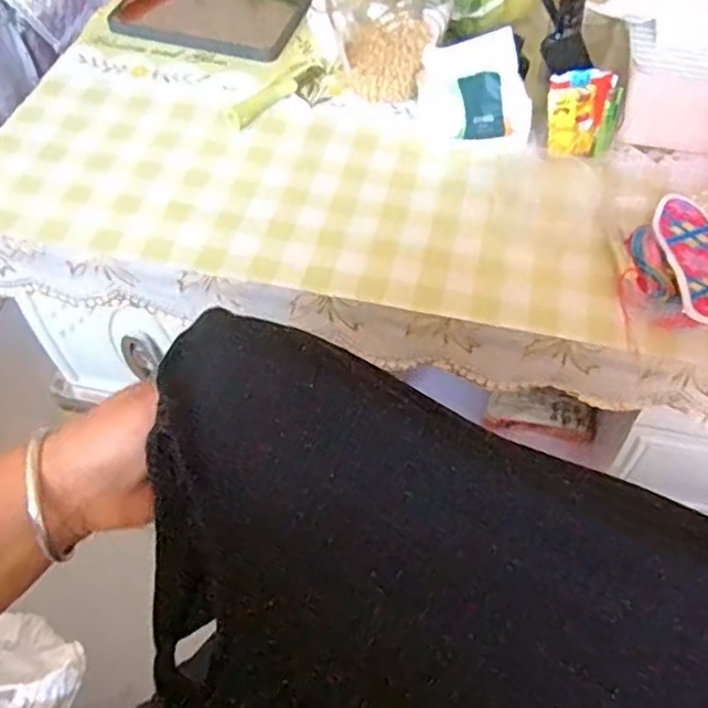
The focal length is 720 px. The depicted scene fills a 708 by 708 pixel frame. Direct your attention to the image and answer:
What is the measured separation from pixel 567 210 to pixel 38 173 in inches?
23.84

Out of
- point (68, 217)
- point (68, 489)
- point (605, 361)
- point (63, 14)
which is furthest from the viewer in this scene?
point (63, 14)

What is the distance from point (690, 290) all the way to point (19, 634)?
0.768 meters

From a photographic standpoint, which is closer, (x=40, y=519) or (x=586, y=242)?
(x=40, y=519)

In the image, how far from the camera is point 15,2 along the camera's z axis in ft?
4.237

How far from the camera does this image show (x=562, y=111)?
2.691ft

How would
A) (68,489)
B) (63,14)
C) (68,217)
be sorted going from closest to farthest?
(68,489), (68,217), (63,14)

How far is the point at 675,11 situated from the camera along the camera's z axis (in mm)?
839

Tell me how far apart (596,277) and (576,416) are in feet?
1.099

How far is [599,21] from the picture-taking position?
0.858 meters

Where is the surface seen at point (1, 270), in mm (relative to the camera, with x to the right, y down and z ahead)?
(-400, -95, 828)

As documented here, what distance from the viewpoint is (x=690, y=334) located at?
676 millimetres

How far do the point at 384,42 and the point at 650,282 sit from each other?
1.467 feet

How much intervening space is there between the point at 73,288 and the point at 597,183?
600 mm

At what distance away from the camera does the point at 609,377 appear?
0.730m

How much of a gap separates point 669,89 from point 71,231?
0.885 m

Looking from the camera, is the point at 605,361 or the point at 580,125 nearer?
the point at 605,361

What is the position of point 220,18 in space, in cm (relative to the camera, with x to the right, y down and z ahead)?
(-20.1, -50.6, 107.5)

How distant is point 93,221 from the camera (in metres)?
0.789

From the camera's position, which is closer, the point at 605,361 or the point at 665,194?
the point at 605,361

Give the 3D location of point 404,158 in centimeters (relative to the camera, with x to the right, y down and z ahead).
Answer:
(6.1, -23.6, 85.4)

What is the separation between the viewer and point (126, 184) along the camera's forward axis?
83.1 cm

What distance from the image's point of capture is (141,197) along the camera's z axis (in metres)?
0.811
